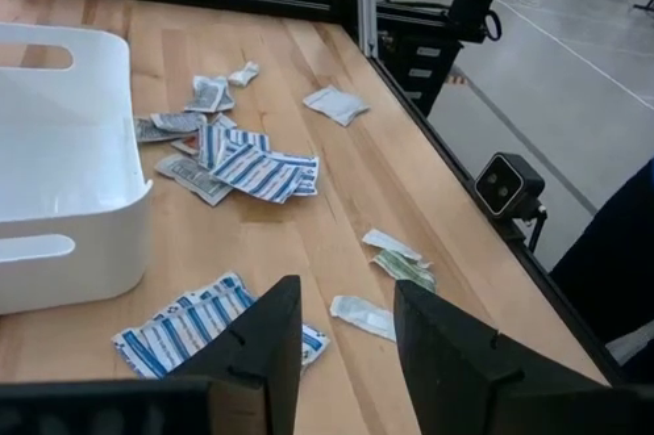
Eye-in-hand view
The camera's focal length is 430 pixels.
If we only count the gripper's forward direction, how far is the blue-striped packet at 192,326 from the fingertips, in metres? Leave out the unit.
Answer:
0.118
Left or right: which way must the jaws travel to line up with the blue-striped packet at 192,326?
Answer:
left
